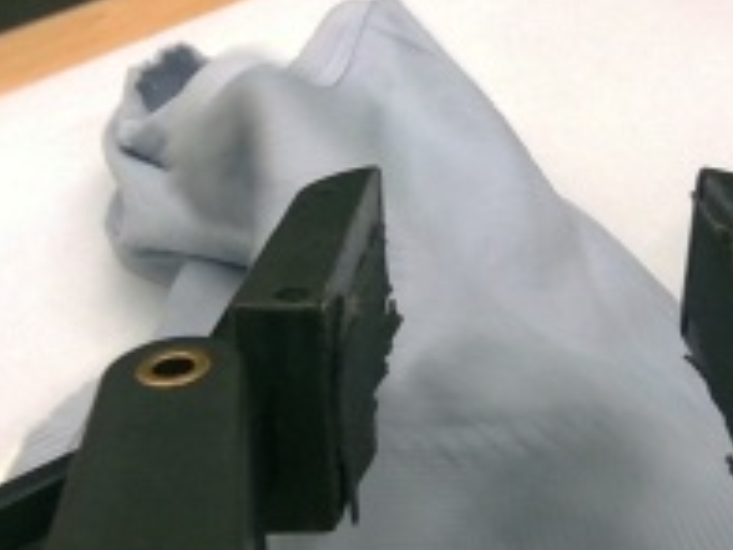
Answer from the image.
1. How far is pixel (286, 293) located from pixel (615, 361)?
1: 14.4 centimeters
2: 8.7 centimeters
1
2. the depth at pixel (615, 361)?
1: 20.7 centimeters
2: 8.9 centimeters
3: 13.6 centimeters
1
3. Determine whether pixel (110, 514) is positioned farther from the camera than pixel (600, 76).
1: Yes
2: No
2
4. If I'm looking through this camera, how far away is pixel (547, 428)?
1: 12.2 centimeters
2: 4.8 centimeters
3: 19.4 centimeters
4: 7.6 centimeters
3
